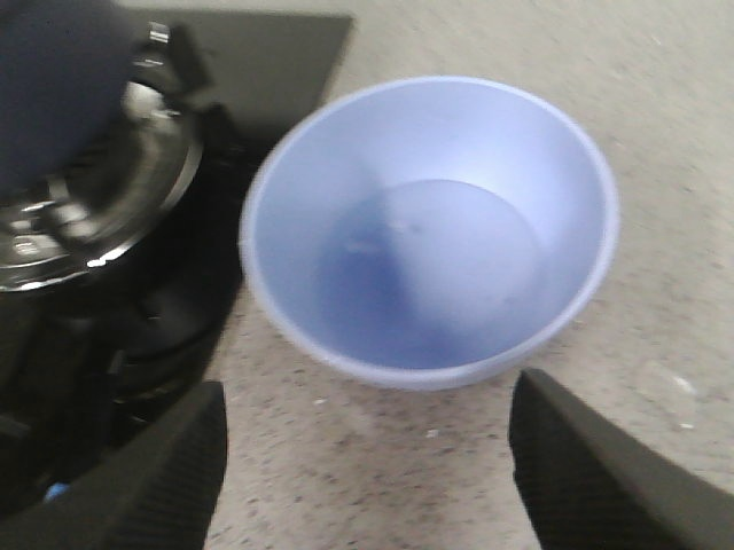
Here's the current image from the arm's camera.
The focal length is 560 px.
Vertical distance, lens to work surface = 256 millimeters
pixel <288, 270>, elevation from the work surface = 39 millimeters
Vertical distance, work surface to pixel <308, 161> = 59 millimeters
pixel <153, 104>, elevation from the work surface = 17 millimeters
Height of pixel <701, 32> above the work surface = 0 millimeters
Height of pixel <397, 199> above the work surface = 20 millimeters
